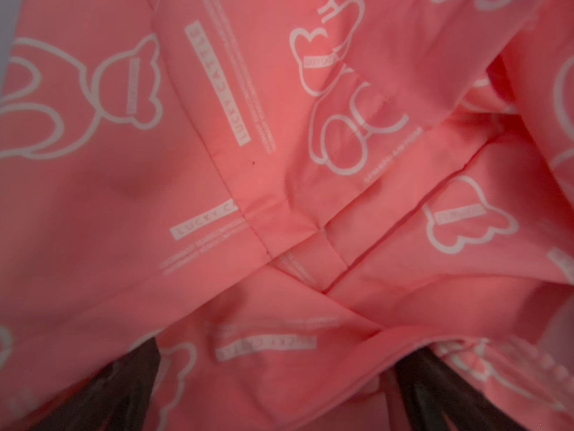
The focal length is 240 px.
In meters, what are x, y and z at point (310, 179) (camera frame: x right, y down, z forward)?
(0.009, -0.014, 0.097)

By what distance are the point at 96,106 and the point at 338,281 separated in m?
0.118

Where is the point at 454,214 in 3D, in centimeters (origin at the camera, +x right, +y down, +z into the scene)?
(6.8, 0.0, 10.0)

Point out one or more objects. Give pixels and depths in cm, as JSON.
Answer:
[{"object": "jacket", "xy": [276, 186], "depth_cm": 9.8}]

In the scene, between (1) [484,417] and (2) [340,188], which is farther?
(2) [340,188]

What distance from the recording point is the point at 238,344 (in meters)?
0.100

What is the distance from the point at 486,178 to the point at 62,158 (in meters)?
0.165

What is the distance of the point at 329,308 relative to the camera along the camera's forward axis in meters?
0.101

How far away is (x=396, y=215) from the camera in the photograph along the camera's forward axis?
0.336 feet

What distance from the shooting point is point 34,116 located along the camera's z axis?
0.088m

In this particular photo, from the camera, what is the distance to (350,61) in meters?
0.099

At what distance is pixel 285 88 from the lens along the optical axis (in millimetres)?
96

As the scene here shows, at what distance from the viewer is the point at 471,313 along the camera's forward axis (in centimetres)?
9.7

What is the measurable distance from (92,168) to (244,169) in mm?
57

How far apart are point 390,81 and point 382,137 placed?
2.1 cm

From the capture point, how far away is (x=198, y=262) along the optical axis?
0.291 feet
